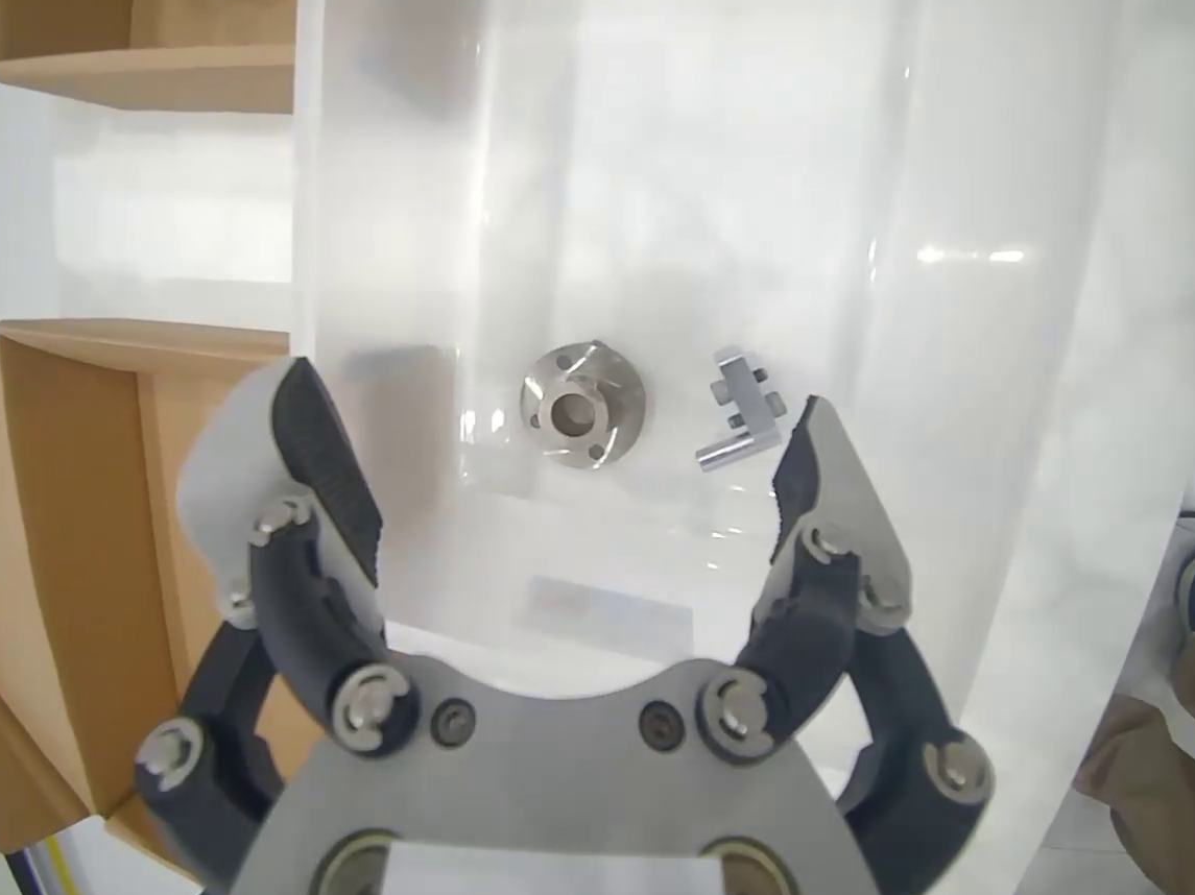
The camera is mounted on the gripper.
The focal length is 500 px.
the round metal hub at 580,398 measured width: 2.0 inches
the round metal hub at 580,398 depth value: 8.1 inches
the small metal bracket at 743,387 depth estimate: 7.5 inches
